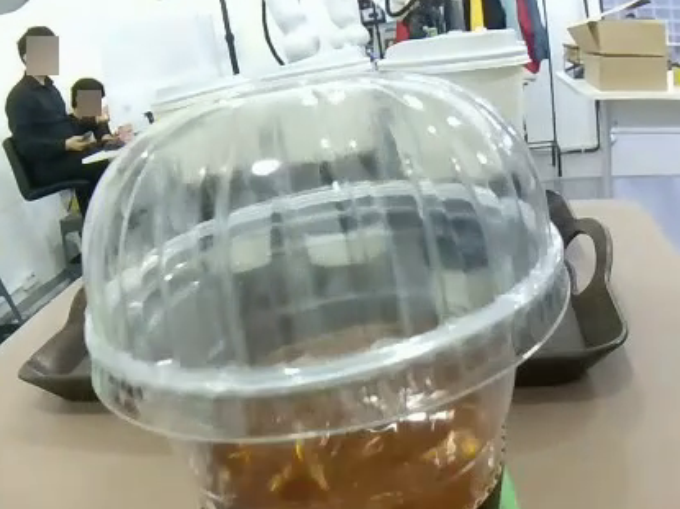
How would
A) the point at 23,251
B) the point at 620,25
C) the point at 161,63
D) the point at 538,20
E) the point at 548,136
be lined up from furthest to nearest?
1. the point at 548,136
2. the point at 538,20
3. the point at 23,251
4. the point at 161,63
5. the point at 620,25

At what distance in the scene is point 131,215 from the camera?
84mm

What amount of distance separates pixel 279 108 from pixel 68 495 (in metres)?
0.281

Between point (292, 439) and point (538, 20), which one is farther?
point (538, 20)

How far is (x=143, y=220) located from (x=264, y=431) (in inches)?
1.37

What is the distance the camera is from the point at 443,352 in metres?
0.075

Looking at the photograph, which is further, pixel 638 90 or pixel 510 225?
pixel 638 90

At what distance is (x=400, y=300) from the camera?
76 mm

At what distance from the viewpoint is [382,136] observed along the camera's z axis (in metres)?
0.082

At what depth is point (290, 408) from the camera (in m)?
0.074

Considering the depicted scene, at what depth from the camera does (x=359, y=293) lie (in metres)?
0.076

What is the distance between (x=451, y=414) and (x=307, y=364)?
25 mm

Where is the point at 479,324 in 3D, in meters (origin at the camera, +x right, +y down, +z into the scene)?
(0.018, 0.009, 0.077)

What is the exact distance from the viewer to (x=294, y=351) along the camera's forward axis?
76 mm

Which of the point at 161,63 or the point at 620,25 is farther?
the point at 161,63

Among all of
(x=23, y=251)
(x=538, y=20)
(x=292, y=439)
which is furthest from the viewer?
(x=538, y=20)

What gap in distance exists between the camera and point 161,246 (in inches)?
3.20

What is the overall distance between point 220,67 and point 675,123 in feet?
5.776

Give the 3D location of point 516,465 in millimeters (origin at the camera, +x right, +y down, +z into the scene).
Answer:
(79, 93, 245)

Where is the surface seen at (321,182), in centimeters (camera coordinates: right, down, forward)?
(-0.2, -1.0, 7.9)

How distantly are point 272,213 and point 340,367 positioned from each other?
0.87 inches

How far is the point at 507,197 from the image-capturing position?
8.4 centimetres
